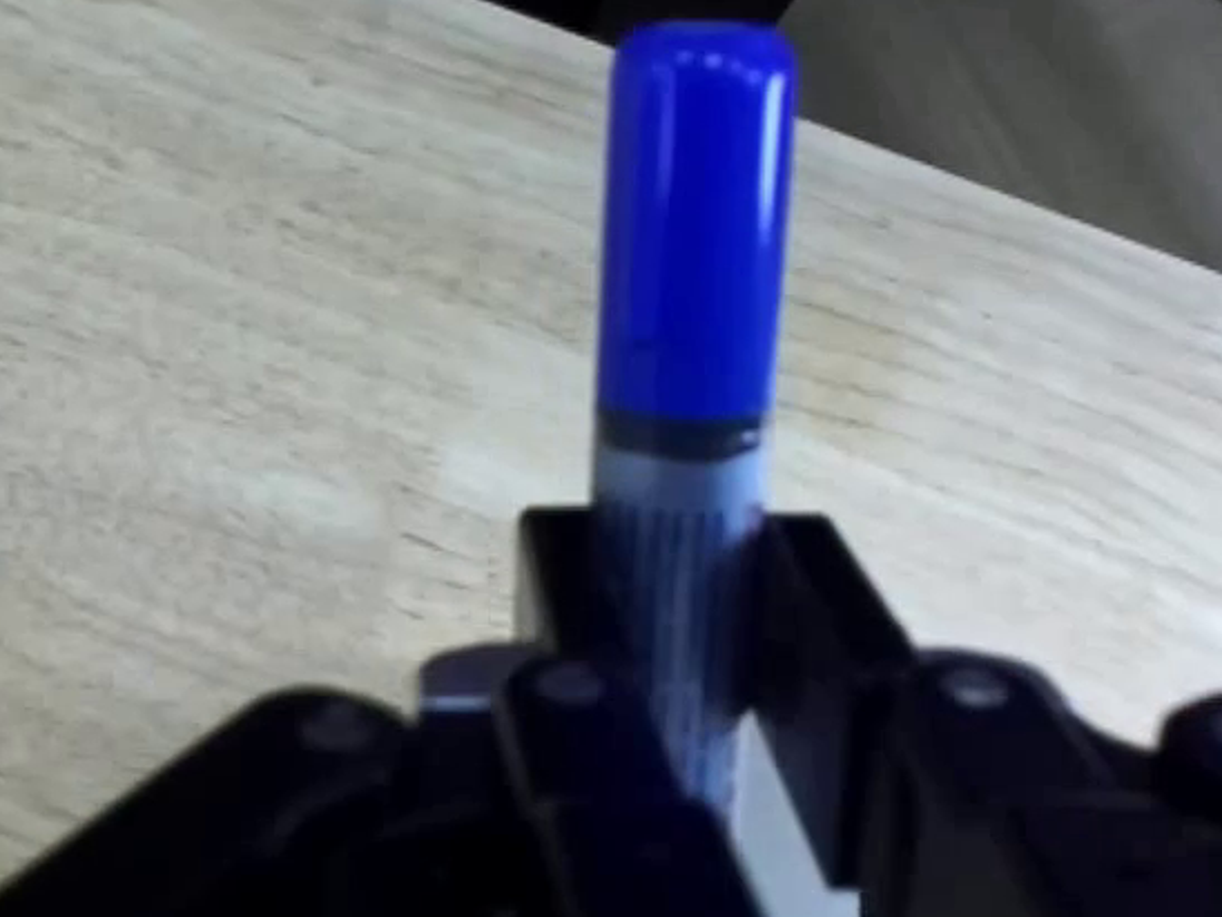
the shiny blue plastic cap_width (centimetres):
1.7
est. length of the shiny blue plastic cap (centimetres):
3.8
distance from camera to the blue pen (centimetres):
15.4
